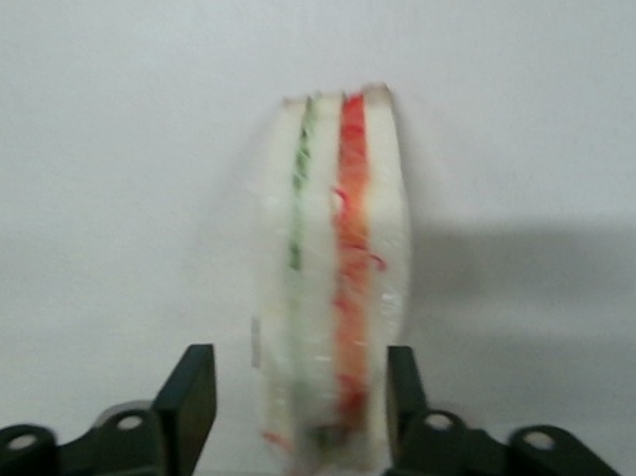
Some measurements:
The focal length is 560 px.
What's the camera's distance to the tray at (600, 54)? Roughly is fine. -> 0.23 meters.
What's the camera's distance to the sandwich at (328, 271)? Roughly is fine. -> 0.19 meters.
would the sandwich at (328, 271) be more than 0.078 meters across -> No.
Along whichever side is longest, how long is the sandwich at (328, 271)? Roughly is fine. -> 0.15 meters.
